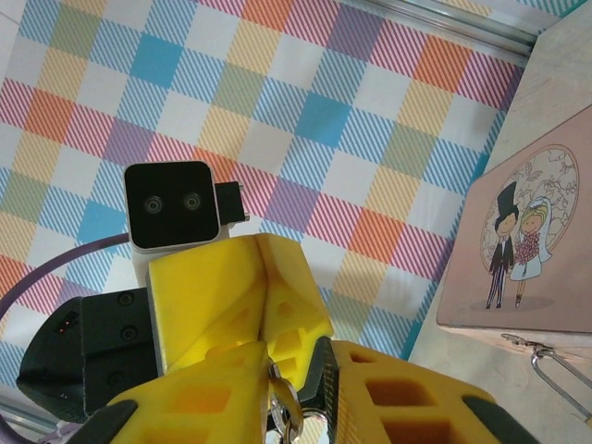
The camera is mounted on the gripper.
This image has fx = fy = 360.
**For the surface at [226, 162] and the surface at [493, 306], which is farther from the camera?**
surface at [226, 162]

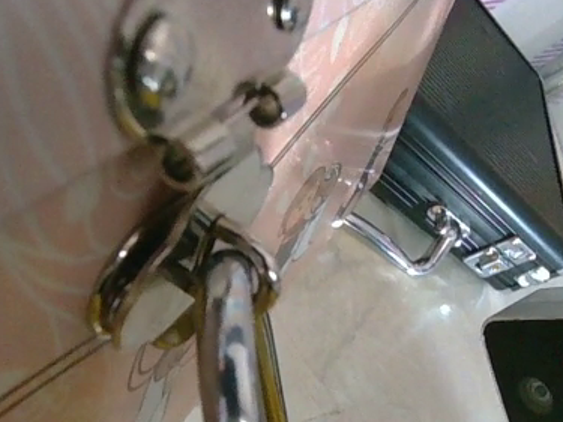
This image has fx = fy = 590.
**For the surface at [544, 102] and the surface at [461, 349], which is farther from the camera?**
surface at [544, 102]

